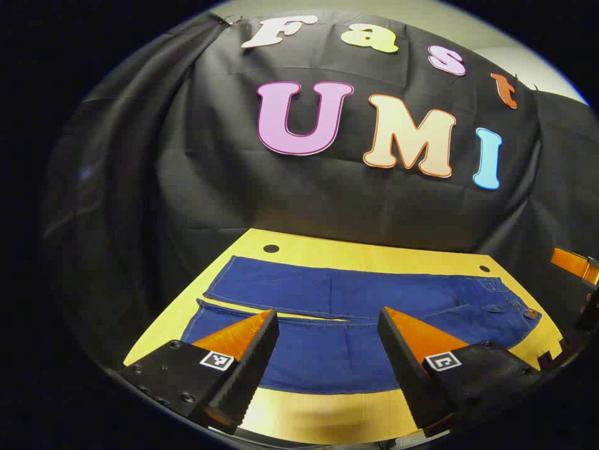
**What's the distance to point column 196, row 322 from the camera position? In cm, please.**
32.3

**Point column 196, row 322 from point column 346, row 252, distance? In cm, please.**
51.8

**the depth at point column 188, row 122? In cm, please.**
59.0

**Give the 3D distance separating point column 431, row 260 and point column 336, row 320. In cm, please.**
48.8

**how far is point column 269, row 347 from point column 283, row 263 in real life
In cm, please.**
46.4

